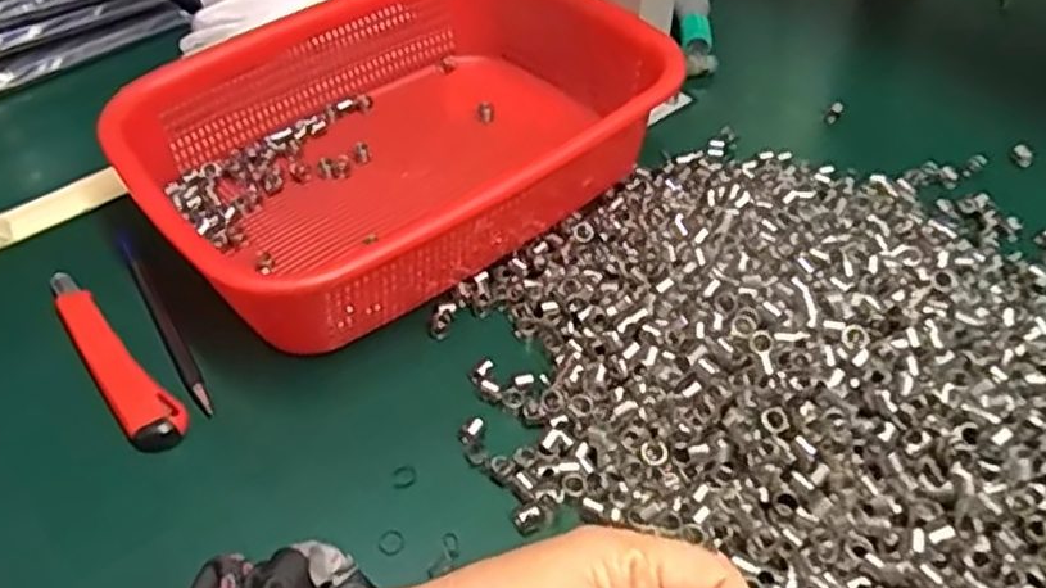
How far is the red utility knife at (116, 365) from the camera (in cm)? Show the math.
Edge pixels: (50, 283), (179, 441)
Physical span parallel to the image plane: about 9.9 cm
Span in pixels = sqrt((179 - 50)^2 + (441 - 283)^2) = 204 px
Focal length: about 900 px
Depth = focal length * physical span / span in pixels = 900 * 9.9 / 204 = 43.7 cm
